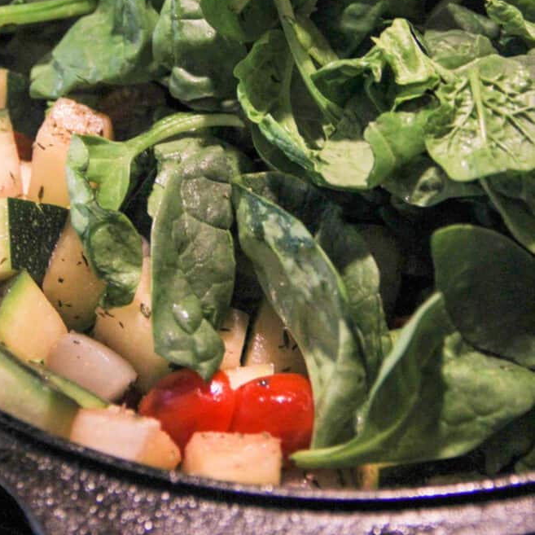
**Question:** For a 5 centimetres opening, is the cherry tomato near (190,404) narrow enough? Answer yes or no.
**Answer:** Yes.

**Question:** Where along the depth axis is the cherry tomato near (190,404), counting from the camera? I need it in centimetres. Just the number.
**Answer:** 31.0

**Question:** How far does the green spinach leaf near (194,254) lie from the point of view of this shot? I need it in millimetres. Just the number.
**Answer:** 323

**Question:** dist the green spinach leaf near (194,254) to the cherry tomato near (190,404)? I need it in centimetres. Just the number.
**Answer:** 3.5

